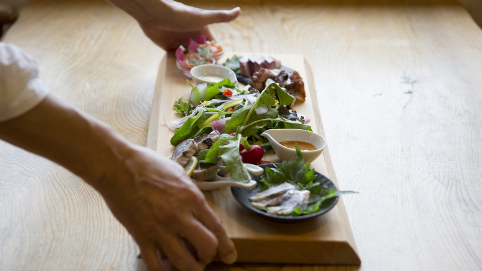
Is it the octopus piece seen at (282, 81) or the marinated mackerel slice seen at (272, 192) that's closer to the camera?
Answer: the marinated mackerel slice
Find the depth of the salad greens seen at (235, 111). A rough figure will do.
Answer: 82 cm
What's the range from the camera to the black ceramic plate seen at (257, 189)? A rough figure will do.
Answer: 72 cm
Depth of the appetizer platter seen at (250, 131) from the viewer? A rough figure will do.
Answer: 82 cm
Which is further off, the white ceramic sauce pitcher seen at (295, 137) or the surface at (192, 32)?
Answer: the surface at (192, 32)
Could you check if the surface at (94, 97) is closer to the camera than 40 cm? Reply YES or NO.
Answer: NO
